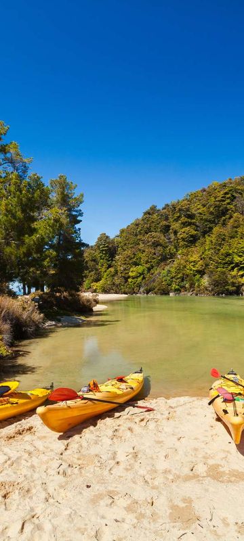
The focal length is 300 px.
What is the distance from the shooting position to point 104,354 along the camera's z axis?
39.1ft

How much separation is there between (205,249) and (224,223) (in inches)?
396

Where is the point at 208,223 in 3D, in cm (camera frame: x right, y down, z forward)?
(2129, -1160, 7288)

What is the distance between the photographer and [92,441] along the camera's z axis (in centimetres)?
490

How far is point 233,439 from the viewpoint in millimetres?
4414

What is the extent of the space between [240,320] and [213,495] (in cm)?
1927

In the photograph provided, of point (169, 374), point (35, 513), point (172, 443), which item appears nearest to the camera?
point (35, 513)

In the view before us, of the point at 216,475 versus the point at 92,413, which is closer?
the point at 216,475

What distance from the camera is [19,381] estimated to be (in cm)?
859

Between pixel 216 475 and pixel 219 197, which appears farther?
pixel 219 197

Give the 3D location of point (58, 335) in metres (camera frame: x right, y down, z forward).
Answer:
(-3.57, 3.69, 16.67)

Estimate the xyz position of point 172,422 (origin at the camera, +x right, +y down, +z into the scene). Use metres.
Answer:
(0.95, 2.87, 5.58)

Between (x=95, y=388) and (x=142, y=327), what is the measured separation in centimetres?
1317

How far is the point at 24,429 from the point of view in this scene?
5344 mm

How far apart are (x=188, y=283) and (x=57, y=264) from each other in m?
41.1

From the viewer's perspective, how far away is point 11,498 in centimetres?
352

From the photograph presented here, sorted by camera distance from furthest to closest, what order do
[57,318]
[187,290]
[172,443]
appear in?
1. [187,290]
2. [57,318]
3. [172,443]

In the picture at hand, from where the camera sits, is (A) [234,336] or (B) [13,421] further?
(A) [234,336]

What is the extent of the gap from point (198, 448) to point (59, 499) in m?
2.27

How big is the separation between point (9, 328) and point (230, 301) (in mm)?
34360

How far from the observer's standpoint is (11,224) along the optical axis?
17281 millimetres

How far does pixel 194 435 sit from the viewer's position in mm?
5094

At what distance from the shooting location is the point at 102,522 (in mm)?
3146
